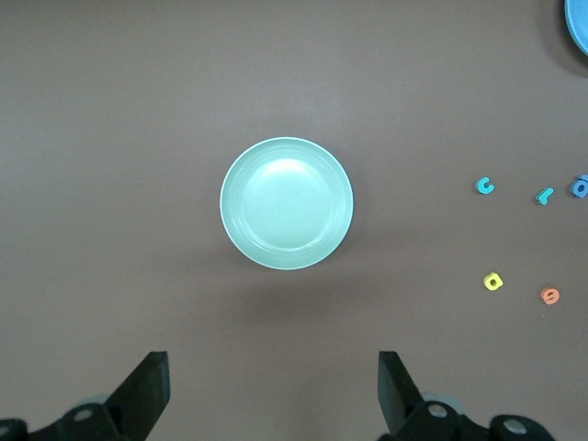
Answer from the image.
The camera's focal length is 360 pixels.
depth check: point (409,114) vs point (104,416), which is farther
point (409,114)

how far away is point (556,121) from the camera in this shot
about 534mm

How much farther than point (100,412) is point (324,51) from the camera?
about 414mm

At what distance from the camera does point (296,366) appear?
about 595mm

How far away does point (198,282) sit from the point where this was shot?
about 573mm

